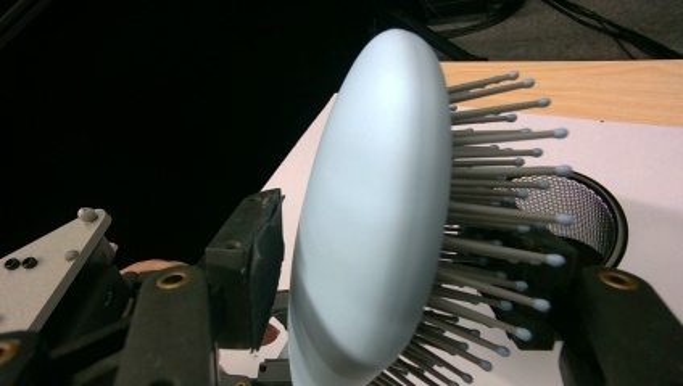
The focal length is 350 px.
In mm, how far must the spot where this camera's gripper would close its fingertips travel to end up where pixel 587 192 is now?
171

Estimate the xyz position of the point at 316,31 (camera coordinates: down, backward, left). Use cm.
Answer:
(-63.7, -138.0, 9.5)

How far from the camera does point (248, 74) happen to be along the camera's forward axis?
4.031 ft

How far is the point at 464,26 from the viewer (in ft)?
5.109

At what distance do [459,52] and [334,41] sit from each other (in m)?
0.510

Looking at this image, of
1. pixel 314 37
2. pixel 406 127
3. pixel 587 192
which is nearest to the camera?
pixel 406 127

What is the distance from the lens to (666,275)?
23.9 centimetres

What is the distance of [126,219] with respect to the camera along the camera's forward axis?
3.644ft

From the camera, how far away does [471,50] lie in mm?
1491

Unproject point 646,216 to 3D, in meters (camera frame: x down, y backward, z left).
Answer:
(0.018, -0.264, -0.233)

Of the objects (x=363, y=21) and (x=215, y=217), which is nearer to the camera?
(x=215, y=217)

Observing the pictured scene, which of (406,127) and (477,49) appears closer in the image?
(406,127)

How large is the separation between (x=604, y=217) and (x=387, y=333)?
204 mm

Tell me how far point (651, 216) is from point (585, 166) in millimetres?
65

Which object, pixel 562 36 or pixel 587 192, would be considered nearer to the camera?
pixel 587 192

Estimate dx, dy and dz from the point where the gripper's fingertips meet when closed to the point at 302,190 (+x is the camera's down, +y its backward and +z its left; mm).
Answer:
(-9, -401, 65)

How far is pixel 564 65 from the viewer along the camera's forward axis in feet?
1.336

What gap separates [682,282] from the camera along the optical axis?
233 millimetres

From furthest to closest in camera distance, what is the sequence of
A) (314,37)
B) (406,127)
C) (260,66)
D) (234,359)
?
(314,37) → (260,66) → (234,359) → (406,127)

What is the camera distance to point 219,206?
1.283 meters

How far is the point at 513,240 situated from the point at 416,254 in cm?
3.2

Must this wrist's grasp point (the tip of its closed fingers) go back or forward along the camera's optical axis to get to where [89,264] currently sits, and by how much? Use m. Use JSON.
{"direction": "forward", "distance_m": 0.026}

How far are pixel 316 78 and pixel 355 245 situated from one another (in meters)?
1.460

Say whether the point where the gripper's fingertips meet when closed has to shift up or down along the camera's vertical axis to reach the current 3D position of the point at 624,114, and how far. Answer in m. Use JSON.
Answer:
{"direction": "up", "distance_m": 0.082}

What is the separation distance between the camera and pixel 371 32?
1.475 m

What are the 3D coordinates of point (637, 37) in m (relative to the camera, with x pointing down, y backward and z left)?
(-0.482, -1.083, -0.922)

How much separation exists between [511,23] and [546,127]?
1.360 m
